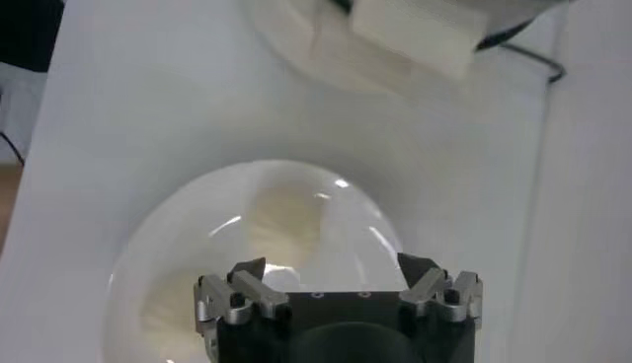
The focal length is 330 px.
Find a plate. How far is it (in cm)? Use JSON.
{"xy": [177, 256], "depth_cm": 31.5}
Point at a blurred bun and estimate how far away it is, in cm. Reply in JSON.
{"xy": [287, 219], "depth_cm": 35.1}
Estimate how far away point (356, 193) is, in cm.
36.5
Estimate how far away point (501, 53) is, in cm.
45.7
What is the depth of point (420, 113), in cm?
41.7
